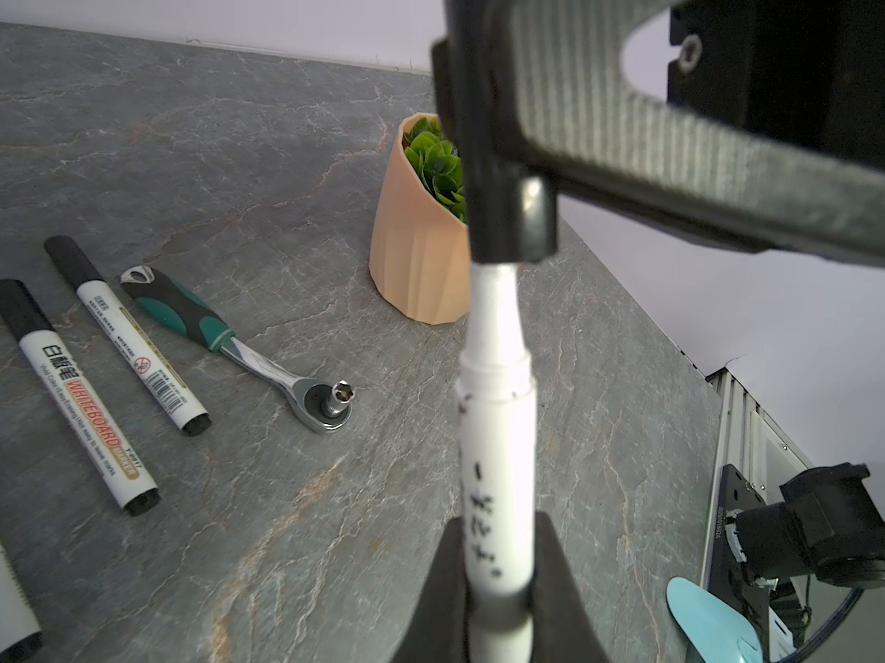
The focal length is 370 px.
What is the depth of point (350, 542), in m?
0.226
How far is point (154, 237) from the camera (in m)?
0.258
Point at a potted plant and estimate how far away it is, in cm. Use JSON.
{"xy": [418, 256], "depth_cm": 27.5}
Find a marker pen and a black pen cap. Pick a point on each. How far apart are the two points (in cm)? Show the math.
Marker pen: pixel (156, 374), depth ≈ 20.8 cm
Black pen cap: pixel (71, 261), depth ≈ 21.6 cm
Gap in the image plane ≈ 8.3 cm
Depth gap = 21.6 - 20.8 = 0.8 cm
Distance = √(gap in the image plane² + depth gap²) = √(8.3² + 0.8²) = 8.3 cm
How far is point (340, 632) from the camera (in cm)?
20.2
